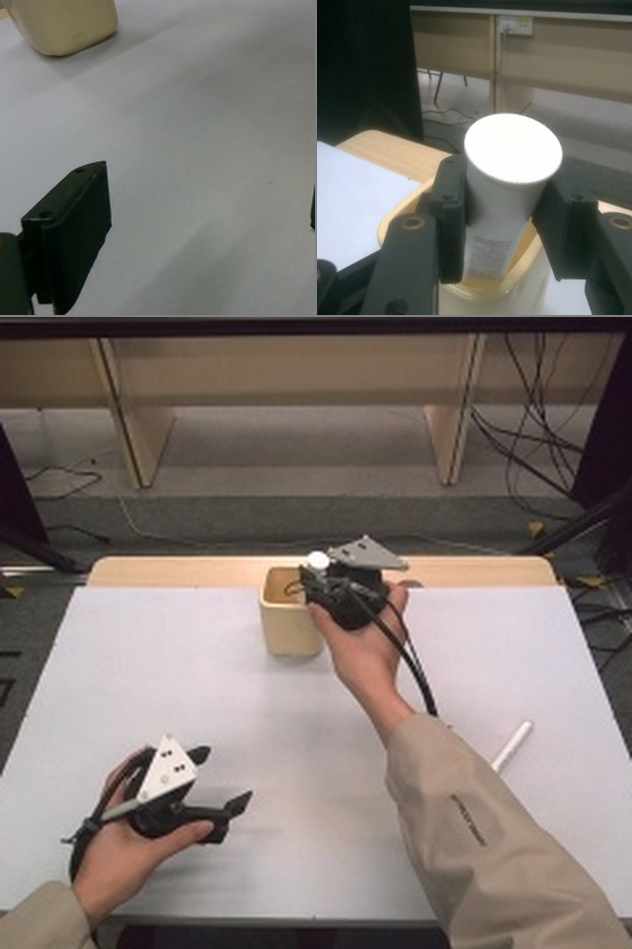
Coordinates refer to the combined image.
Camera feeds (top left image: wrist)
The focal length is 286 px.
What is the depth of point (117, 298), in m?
0.129
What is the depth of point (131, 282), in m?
0.133
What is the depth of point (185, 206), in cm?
15.8
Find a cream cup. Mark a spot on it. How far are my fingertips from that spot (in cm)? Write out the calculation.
Where the fingertips would meet: pixel (212, 176), depth ≈ 11.4 cm
Cream cup: pixel (63, 21), depth ≈ 23.8 cm
Ahead = object depth − fingertip depth = 23.8 − 11.4 = 12.4 cm
Right of the fingertips ≈ -11.4 cm
Down from the fingertips ≈ -12.2 cm
Total distance = √(ahead² + right² + down²) = √(12.4² + (-11.4)² + (-12.2)²) = 20.8 cm
